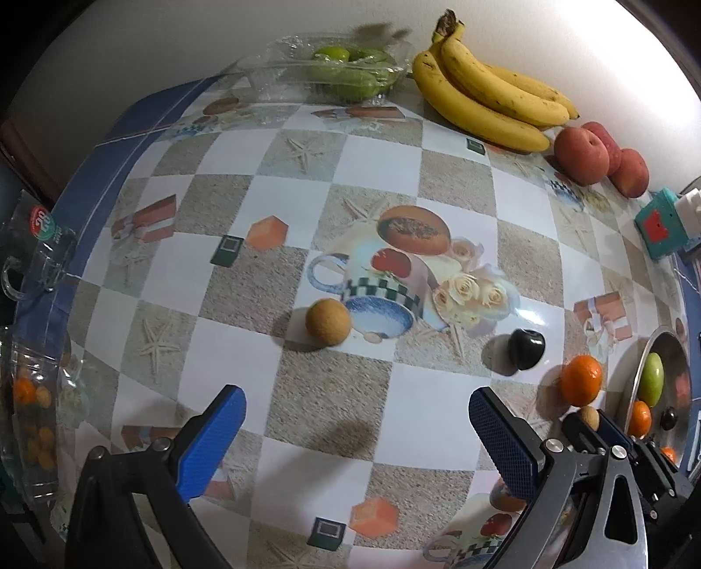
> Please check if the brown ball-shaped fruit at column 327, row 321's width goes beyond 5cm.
no
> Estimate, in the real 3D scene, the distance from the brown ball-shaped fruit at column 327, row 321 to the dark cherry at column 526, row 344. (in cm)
It's about 12.2cm.
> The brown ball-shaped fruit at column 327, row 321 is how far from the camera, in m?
It's 0.142m away.
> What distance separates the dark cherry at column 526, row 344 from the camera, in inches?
Close to 5.5in.
